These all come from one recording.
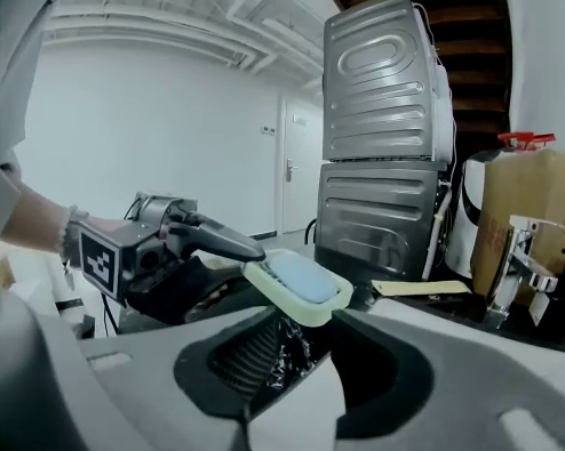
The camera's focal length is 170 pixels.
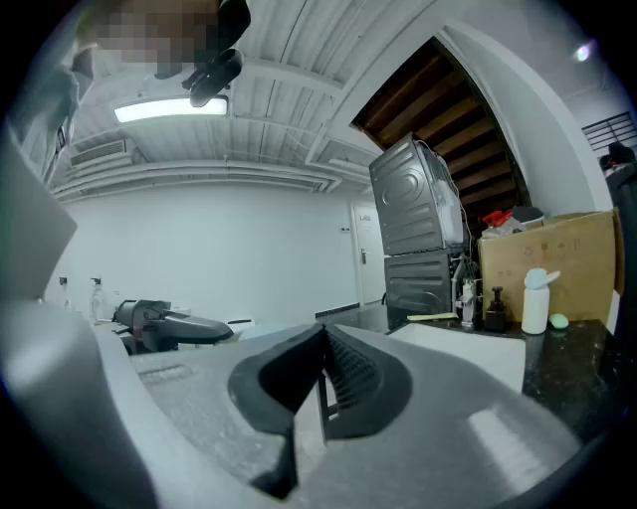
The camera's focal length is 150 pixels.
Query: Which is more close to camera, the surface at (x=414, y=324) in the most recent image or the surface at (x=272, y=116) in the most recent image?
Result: The closer one is the surface at (x=414, y=324) in the most recent image.
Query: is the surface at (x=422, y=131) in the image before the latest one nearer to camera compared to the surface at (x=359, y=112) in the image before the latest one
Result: Yes
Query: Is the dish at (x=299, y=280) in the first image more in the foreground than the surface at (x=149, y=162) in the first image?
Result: Yes
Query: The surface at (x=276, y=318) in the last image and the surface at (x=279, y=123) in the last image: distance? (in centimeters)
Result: I'd say 271.4 cm.
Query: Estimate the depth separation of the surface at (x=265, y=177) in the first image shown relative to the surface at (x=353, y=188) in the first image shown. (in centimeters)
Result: Looks like 177.9 cm.
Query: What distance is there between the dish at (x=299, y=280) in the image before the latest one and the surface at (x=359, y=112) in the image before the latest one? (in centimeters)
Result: Around 75.2 cm, point to point.
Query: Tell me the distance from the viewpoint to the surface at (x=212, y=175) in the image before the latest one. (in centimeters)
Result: Close to 198.7 cm.
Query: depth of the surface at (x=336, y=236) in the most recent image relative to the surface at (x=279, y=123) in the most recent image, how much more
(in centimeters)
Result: The gap is 150.3 cm.
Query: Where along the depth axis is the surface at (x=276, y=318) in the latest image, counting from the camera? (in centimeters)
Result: Roughly 225.1 cm from the viewpoint.
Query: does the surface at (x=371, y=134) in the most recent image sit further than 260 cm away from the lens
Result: No
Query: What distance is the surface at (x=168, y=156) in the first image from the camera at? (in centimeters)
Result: Estimated at 163.3 cm.
